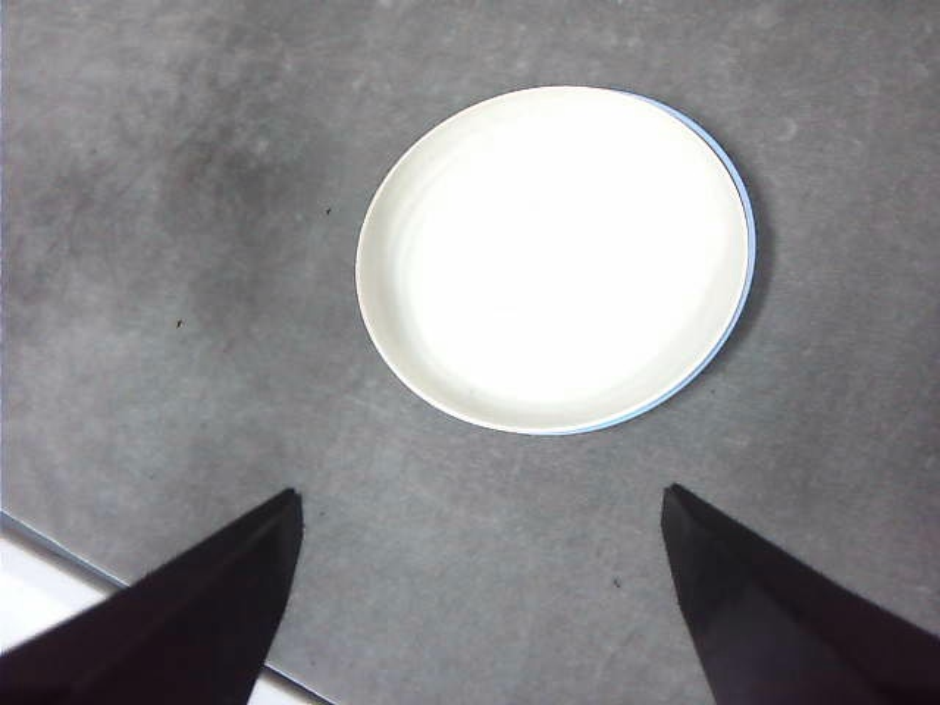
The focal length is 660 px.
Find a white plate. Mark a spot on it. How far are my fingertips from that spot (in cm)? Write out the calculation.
Where the fingertips would meet: at (487, 509), depth: about 12.3 cm
White plate: at (555, 253), depth: about 37.5 cm
Ahead = object depth - fingertip depth = 37.5 - 12.3 = 25.2 cm
Right of the fingertips: about 4.1 cm
Down from the fingertips: about -8.5 cm
Straight-line distance = sqrt(ahead^2 + right^2 + down^2) = sqrt(25.2^2 + 4.1^2 + (-8.5)^2) = 26.9 cm
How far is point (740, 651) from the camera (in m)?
0.09
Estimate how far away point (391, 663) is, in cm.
33.1
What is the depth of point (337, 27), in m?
0.48
